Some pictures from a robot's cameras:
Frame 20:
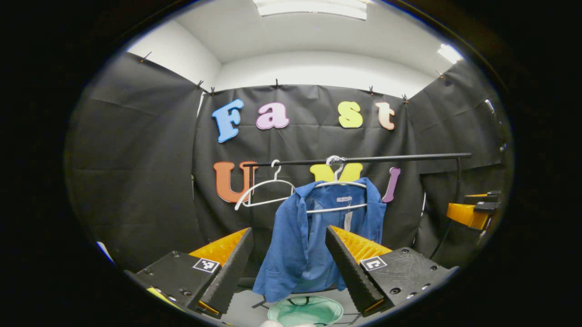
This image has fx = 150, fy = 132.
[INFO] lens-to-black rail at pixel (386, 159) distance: 32.6 centimetres
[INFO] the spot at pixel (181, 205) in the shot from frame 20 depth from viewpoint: 67.3 centimetres
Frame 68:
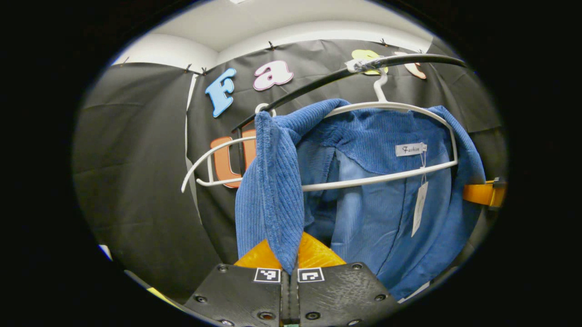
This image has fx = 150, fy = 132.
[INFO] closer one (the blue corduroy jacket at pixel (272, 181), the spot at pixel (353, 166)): The blue corduroy jacket at pixel (272, 181)
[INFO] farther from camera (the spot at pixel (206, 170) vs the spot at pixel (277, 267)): The spot at pixel (206, 170)
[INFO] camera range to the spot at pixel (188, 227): 57.9 centimetres
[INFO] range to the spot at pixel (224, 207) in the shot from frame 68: 67.3 centimetres
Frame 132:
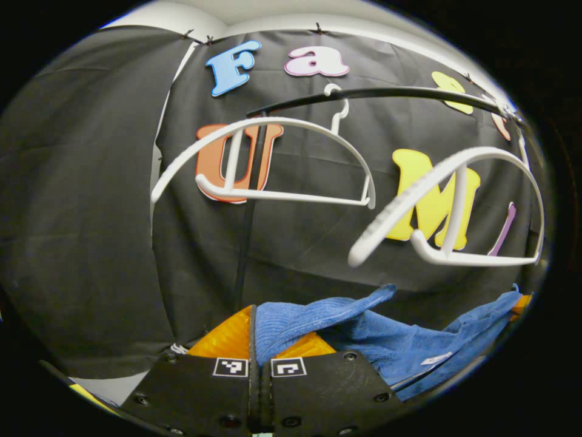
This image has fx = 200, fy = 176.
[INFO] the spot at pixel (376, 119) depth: 45.8 centimetres
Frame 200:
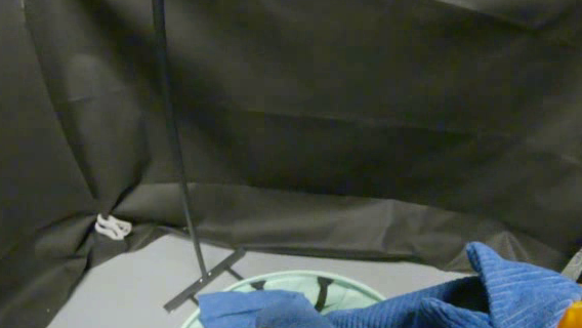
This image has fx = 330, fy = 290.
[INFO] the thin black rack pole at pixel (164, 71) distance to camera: 51.8 centimetres
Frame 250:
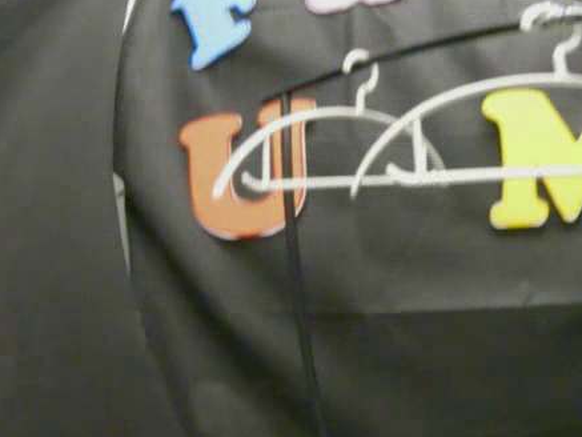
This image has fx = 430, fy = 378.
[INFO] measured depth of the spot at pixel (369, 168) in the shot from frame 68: 13.8 centimetres
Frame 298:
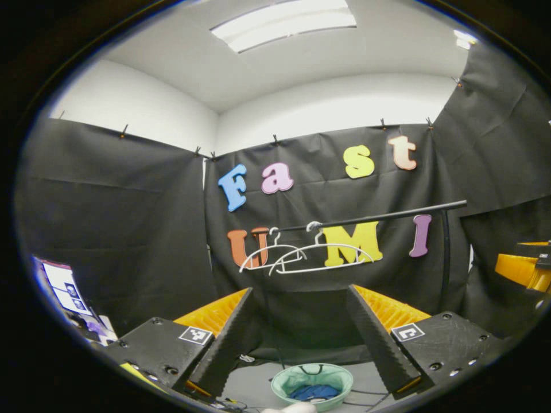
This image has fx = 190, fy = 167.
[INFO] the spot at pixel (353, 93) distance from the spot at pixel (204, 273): 206.6 centimetres
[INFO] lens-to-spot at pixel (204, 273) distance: 109.6 centimetres
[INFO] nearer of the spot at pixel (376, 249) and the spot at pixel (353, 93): The spot at pixel (376, 249)
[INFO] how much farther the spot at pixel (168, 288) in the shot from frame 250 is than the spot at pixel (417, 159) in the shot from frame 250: 18.8 centimetres
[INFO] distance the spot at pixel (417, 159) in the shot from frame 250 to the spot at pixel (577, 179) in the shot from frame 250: 29.7 centimetres
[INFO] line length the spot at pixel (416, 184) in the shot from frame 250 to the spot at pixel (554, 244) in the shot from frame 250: 29.0 centimetres
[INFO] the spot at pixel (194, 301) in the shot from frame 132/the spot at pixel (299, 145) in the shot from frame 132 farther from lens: The spot at pixel (194, 301) in the shot from frame 132
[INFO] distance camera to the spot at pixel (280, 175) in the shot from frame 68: 11.0 centimetres
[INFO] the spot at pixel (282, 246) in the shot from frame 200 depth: 91.2 centimetres
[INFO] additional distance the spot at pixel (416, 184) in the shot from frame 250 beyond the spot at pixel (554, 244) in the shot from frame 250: 11.7 centimetres
